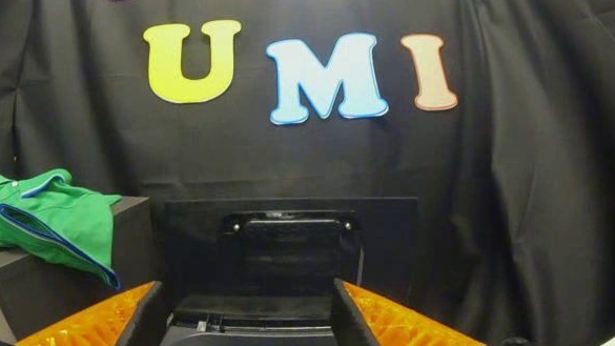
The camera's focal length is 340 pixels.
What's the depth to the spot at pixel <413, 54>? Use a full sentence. The spot at pixel <413, 54> has a depth from the camera of 1021 mm.
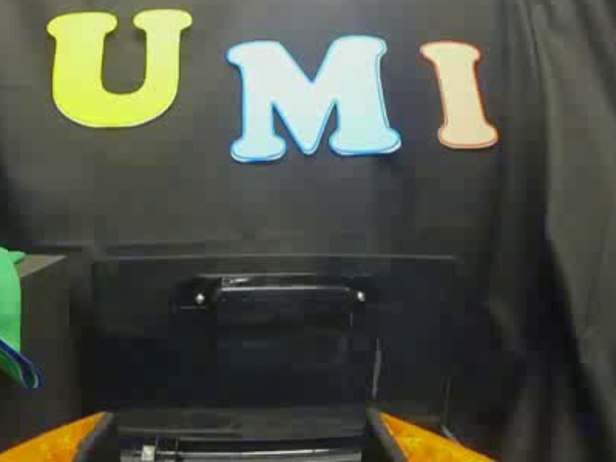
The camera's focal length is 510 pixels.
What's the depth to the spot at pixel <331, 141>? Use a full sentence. The spot at pixel <331, 141> has a depth from the camera of 1034 mm.
